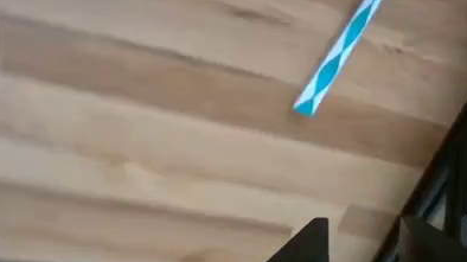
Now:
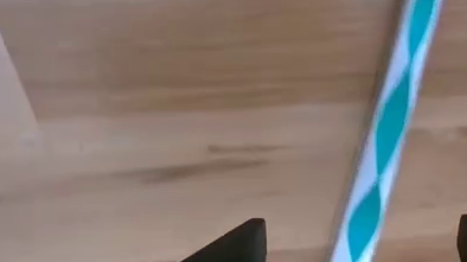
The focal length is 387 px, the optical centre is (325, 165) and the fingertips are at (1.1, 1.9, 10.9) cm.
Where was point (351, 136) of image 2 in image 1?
[333, 30]
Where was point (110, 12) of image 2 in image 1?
out of view
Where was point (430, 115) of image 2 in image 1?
[374, 33]
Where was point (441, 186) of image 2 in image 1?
[368, 74]
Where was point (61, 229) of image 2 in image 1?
[174, 22]
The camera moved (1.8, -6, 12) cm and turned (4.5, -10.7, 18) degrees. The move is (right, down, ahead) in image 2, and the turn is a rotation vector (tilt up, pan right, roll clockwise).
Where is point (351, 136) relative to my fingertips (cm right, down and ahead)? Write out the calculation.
Match in image 1: (333, 30)
Lens distortion: small
With the camera's turn undone = (333, 30) rotated by (-4.5, 10.7, -18) degrees = (367, 54)
Parallax in y = 54 - 136 = -82 px
Pixels from centre = 54 - 165 = -111 px
Depth = (focal length * move down - pixels from centre * move ahead) / parallax = (387 * (-6) - (-111) * 12) / (-82) = (-2322 - (-1332)) / (-82) = -990 / (-82) = 12.1 cm
Right of the camera = (x - centre x) * depth / focal length = (351 - 325) * 12.1 / 387 = 0.8 cm
Down from the camera = (y - centre y) * depth / focal length = (136 - 165) * 12.1 / 387 = -0.9 cm
From the fingertips = (right, down, depth) - fingertips = (0.8, -0.9, 12.1) - (1.1, 1.9, 10.9) = (-0.3, -2.8, 1.2) cm
Between the fingers? no
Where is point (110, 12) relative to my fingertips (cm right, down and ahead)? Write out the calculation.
Match in image 1: out of view, so can't triangulate
Depth ~ 9.1 cm
Right of the camera = (x - centre x) * depth / focal length = (110 - 325) * 9.1 / 387 = -5.1 cm
Down from the camera = (y - centre y) * depth / focal length = (12 - 165) * 9.1 / 387 = -3.6 cm
From the fingertips = (right, down, depth) - fingertips = (-5.1, -3.6, 9.1) - (1.1, 1.9, 10.9) = (-6.2, -5.5, -1.8) cm
Between the fingers? no
